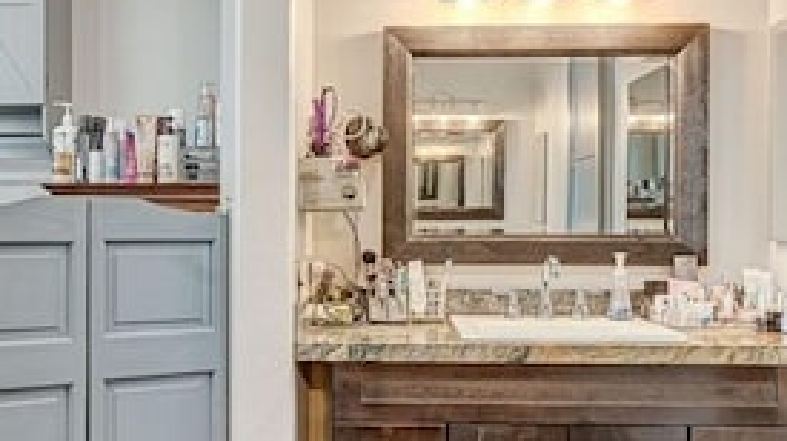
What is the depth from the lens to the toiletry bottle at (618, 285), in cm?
318.8
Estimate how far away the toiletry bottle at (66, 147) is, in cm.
302.3
